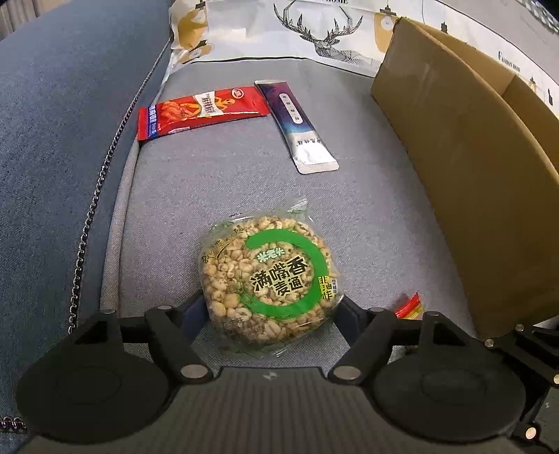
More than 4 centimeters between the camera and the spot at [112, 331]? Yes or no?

Yes.

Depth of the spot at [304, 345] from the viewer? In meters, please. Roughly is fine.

Approximately 0.15 meters.

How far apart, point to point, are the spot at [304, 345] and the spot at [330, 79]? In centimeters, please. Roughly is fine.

Approximately 33 centimeters.

